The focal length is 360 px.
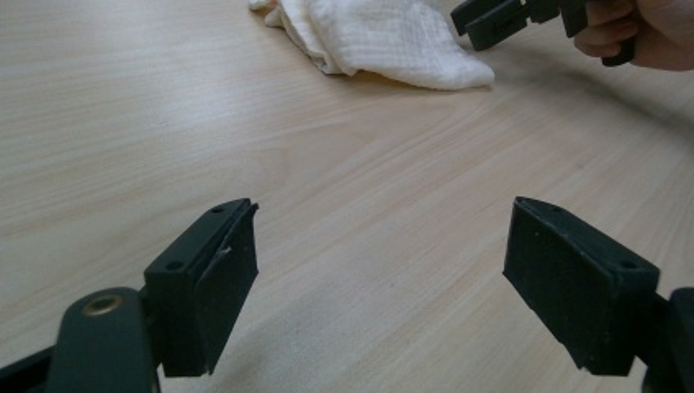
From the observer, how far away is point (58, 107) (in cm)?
18.5

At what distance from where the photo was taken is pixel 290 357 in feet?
0.427

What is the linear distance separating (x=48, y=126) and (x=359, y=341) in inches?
7.18

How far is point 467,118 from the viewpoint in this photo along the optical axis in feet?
0.827

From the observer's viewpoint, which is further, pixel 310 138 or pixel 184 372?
pixel 310 138

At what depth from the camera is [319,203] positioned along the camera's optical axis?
17.8 centimetres

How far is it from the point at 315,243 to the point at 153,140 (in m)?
0.102

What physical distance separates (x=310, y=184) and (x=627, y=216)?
196 millimetres

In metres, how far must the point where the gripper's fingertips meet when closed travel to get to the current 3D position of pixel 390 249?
0.059

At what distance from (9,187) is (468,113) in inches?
10.30

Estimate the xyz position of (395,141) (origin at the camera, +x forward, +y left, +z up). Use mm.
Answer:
(220, -30, 34)

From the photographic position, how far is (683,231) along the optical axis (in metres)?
0.218

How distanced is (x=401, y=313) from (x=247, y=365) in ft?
0.209

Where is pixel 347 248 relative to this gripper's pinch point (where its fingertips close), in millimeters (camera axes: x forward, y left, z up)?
(51, 9, -16)

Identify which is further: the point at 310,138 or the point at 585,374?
the point at 310,138

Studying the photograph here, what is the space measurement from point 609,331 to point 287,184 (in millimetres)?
144

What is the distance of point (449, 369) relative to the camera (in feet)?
0.454

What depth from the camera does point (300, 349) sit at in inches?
5.22

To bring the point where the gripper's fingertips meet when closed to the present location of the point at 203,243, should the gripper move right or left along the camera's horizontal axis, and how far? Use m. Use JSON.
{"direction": "left", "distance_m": 0.039}

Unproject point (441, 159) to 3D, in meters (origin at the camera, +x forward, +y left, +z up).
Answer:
(0.217, -0.057, 0.023)

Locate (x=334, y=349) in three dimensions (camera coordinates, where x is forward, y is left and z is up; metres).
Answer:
(0.135, 0.005, -0.058)

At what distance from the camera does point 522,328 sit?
0.509 ft

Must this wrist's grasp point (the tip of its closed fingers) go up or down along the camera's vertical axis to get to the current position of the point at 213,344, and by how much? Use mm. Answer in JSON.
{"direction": "down", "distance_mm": 23}

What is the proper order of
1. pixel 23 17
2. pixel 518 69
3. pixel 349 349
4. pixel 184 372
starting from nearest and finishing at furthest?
pixel 184 372, pixel 349 349, pixel 23 17, pixel 518 69

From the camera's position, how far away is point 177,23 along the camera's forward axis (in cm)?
25.9

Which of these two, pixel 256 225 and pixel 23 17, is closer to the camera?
pixel 256 225

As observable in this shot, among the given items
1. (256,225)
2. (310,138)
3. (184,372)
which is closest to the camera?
(184,372)
